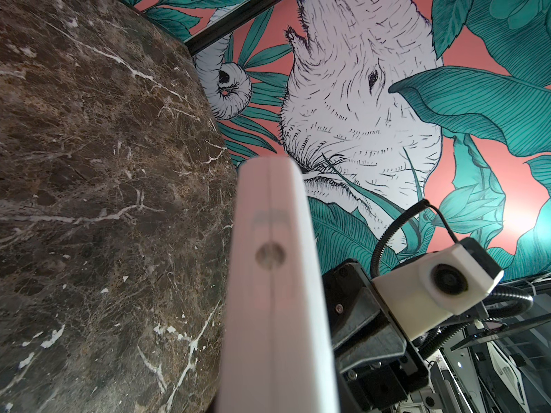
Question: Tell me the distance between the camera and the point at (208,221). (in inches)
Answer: It's about 20.2in away.

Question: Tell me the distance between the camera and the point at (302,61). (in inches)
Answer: It's about 27.0in away.

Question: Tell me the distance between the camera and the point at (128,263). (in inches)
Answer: It's about 12.5in away.

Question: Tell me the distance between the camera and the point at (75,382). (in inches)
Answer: It's about 9.1in away.

